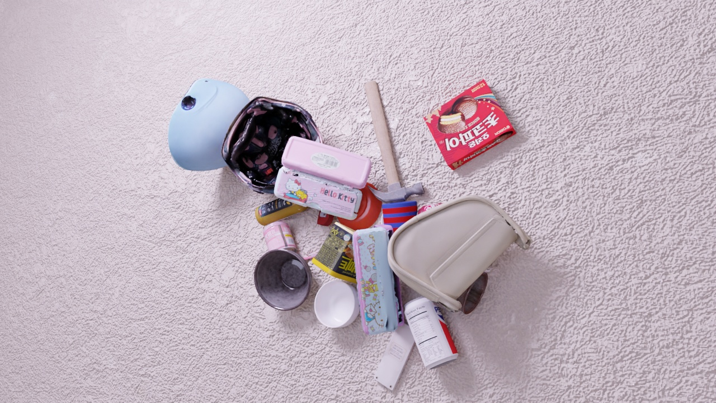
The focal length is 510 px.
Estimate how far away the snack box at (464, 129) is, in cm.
110.6
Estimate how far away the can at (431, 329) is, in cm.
102.7
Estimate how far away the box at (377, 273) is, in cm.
105.4
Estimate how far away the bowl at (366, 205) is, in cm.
120.0
